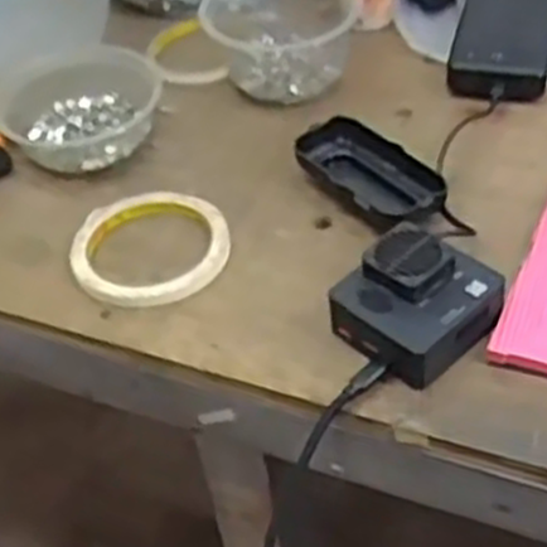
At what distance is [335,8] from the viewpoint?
2.629 feet

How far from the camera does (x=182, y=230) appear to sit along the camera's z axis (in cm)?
65.6

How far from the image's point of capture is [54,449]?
1374 mm

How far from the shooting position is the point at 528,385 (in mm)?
540

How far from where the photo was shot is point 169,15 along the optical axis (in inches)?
34.04

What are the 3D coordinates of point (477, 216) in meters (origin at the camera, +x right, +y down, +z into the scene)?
(0.131, -0.037, 0.641)

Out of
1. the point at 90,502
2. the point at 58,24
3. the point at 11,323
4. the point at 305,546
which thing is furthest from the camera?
the point at 90,502

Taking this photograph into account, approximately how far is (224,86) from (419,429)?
0.349 m

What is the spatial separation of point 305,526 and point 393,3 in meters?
0.537

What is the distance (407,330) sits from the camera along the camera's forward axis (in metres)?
0.540

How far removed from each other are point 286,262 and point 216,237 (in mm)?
48

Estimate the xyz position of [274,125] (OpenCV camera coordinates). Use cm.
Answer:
(0.1, -10.7, 73.6)

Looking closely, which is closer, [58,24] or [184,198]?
[184,198]

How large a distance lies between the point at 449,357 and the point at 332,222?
143 mm

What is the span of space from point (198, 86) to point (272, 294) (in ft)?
0.755

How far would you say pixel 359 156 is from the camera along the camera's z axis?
684 millimetres

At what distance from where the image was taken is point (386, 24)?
815 millimetres

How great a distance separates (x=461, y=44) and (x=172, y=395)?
1.116 feet

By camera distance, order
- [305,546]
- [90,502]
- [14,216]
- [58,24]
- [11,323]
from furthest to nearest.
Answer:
[90,502], [305,546], [58,24], [14,216], [11,323]

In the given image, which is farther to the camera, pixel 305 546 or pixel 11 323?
pixel 305 546

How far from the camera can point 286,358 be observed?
0.576 meters

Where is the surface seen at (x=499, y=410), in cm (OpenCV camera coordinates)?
(12.1, 7.3, 52.8)

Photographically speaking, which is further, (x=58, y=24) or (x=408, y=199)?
(x=58, y=24)
